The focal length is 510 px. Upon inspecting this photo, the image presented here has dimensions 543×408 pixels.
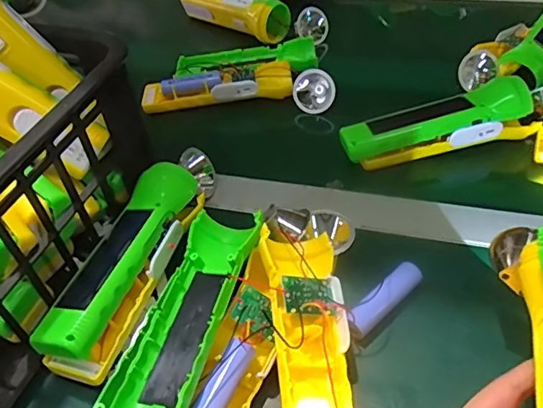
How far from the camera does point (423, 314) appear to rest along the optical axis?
1.152ft

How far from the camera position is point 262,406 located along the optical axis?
0.314 m

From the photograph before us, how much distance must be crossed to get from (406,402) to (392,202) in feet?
0.577

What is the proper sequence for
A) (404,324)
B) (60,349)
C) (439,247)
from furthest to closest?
(439,247) → (404,324) → (60,349)

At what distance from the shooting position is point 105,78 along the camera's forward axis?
1.128ft

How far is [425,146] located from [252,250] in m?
0.206

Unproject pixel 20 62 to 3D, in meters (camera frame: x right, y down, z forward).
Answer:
(-0.186, -0.105, 0.375)

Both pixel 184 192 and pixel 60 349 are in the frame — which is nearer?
pixel 60 349

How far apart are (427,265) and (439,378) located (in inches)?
3.51

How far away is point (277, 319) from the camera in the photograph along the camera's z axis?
0.310 m

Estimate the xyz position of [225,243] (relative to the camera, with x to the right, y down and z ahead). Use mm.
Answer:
(-32, 28, 360)

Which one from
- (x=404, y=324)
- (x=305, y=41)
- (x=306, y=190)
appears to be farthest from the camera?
(x=305, y=41)

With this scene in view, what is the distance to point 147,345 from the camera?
1.003 feet

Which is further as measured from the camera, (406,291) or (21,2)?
(21,2)

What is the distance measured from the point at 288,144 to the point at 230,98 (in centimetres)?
8.4

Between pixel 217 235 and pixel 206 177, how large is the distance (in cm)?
10.0

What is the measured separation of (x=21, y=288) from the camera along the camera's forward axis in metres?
0.328

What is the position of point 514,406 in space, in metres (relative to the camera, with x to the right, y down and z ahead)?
(0.119, 0.100, 0.248)

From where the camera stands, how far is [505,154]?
18.96 inches

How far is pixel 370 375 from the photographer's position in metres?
0.322

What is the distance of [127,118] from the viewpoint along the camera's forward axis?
385 millimetres

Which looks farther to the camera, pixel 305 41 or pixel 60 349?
pixel 305 41

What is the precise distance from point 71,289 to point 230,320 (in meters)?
0.110
